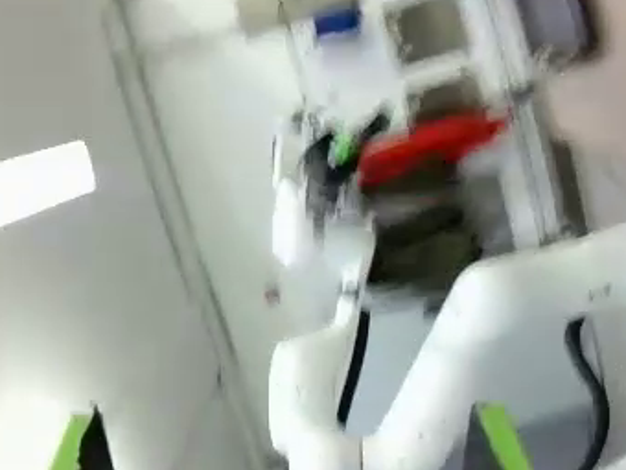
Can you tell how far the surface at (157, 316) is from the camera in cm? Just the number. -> 360
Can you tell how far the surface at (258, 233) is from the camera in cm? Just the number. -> 456
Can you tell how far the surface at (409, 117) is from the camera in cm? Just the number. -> 425
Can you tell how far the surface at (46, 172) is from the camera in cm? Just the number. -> 278
